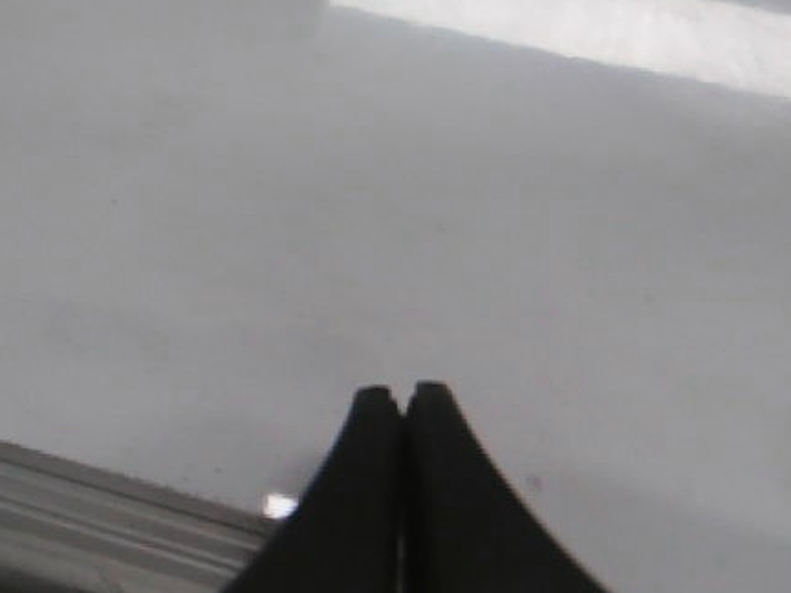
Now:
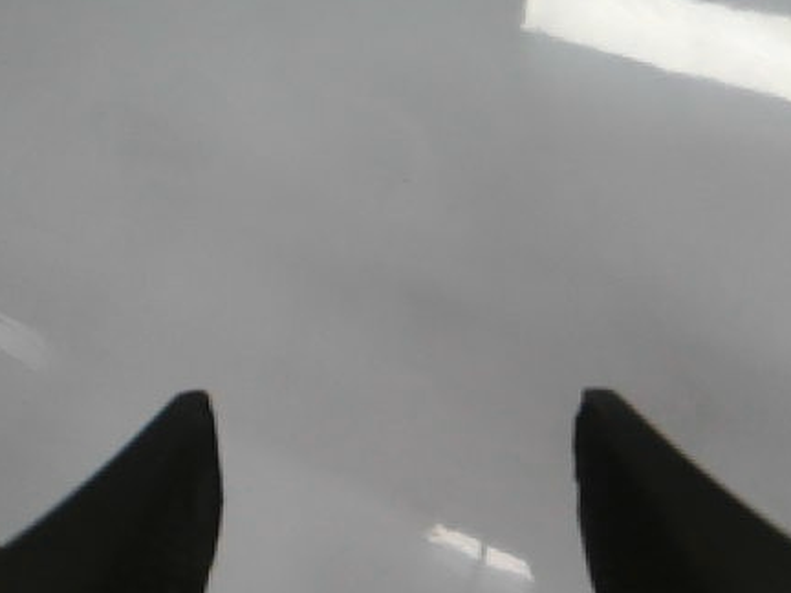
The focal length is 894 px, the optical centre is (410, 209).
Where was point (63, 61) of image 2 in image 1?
out of view
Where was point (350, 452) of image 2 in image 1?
[53, 51]
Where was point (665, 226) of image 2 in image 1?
out of view
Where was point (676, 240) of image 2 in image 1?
out of view
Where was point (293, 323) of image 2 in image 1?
out of view
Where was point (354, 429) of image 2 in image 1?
[56, 16]
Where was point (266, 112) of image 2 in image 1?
out of view
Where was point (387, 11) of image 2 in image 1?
out of view
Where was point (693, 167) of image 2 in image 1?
out of view
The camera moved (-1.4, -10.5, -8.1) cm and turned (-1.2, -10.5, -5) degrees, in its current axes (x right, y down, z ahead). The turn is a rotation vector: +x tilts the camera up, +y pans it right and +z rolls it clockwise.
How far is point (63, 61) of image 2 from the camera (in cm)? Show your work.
Match in image 1: out of view, so can't triangulate
Depth by eye: about 28.2 cm
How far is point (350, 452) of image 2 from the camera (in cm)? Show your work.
Match in image 1: (53, 51)
Lens distortion: small
Without the rotation = (53, 51) rotated by (1.2, 10.5, 5) degrees = (246, 18)
Shift in y = 18 - 452 = -434 px
Pixels from centre = 18 - 209 = -191 px
Depth = (focal length * move down - pixels from centre * move ahead) / shift = (894 * (-10.5) - (-191) * (-8.1)) / (-434) = (-9387 - 1547.1) / (-434) = -10934.1 / (-434) = 25.2 cm
